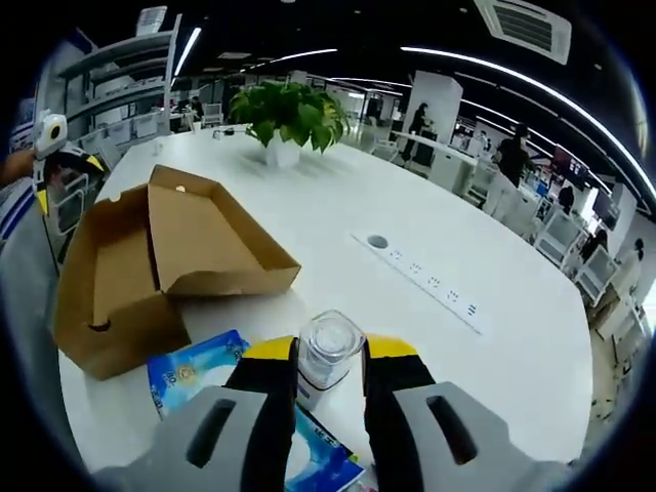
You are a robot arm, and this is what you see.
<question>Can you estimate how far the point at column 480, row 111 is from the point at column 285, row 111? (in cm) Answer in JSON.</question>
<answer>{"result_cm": 656.0}</answer>
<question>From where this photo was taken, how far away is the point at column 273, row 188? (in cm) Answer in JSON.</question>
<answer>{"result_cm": 52.3}</answer>
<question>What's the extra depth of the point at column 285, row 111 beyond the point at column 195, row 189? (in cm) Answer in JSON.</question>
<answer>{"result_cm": 14.0}</answer>
